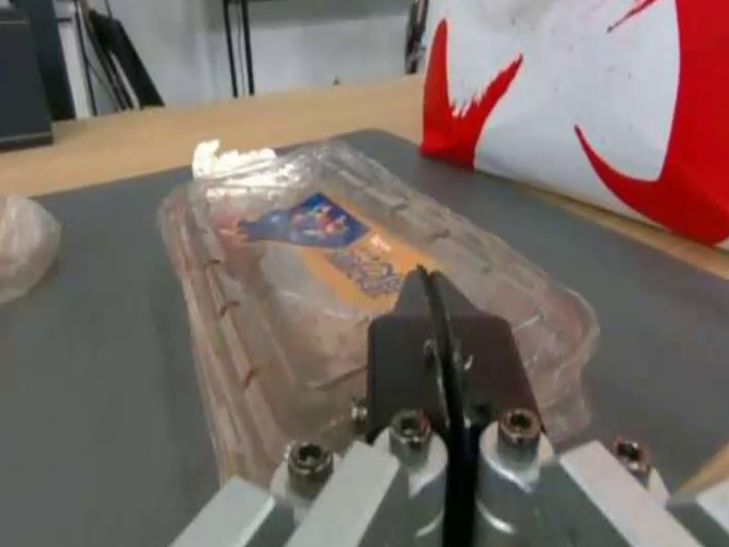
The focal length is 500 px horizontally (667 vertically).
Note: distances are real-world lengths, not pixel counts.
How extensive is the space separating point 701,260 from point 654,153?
1.97 inches

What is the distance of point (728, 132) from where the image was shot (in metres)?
0.23

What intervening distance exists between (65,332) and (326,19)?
114.56 inches

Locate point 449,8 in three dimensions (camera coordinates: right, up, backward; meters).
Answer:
(0.060, 0.139, -0.349)

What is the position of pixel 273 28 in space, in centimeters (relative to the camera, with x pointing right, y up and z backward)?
(-49.4, 101.3, -279.4)

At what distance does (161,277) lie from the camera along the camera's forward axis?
26.9 centimetres

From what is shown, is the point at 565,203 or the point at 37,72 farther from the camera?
the point at 37,72

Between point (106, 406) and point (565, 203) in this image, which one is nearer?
point (106, 406)

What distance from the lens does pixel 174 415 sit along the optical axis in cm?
18.3

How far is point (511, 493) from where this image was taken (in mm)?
88

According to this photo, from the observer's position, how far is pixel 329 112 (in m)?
0.60

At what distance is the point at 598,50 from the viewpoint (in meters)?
0.26

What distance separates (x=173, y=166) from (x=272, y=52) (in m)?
2.57

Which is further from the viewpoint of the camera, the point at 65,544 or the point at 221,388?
the point at 221,388

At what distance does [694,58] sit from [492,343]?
0.19 m

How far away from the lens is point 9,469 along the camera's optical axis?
0.17 meters

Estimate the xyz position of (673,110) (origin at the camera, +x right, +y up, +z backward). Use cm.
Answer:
(15.7, 6.2, -24.5)

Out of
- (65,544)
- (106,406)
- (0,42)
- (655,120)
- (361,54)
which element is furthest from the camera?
(361,54)

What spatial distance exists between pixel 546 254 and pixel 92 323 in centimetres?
23.2

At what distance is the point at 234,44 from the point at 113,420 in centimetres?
264.2

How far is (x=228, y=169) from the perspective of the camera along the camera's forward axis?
34.1 cm

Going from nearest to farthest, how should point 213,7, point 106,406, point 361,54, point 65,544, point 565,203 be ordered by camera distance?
point 65,544
point 106,406
point 565,203
point 213,7
point 361,54

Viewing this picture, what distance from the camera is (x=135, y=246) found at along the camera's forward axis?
30.2 centimetres
